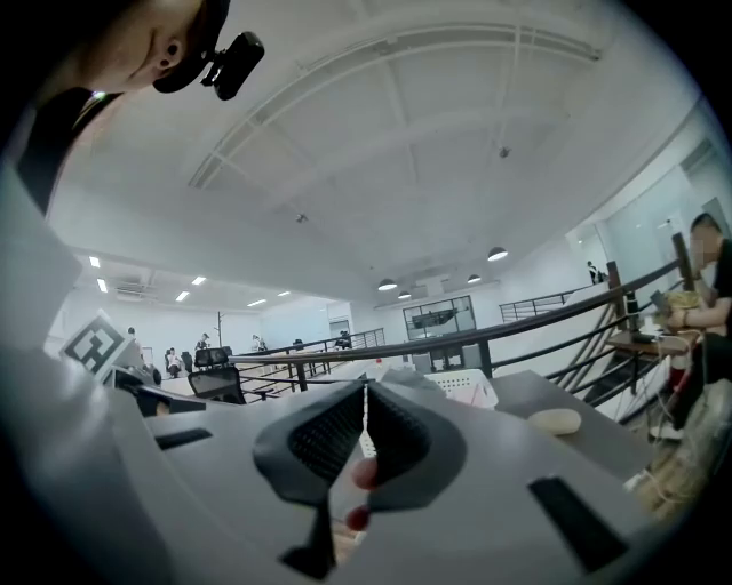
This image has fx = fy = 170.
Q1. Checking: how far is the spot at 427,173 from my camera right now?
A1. The camera is 265.2 cm from the spot at 427,173.

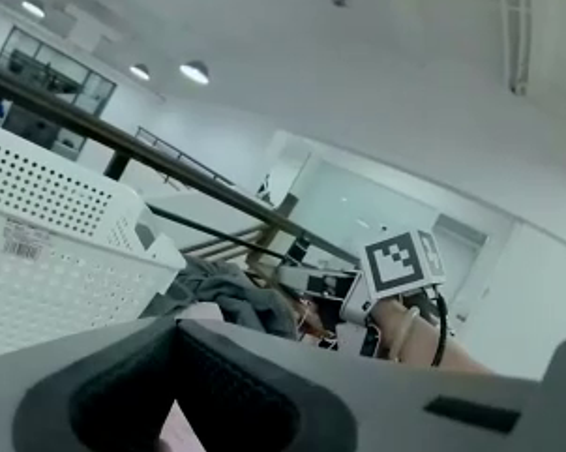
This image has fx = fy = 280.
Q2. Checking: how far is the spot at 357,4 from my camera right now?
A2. The camera is 285.1 cm from the spot at 357,4.

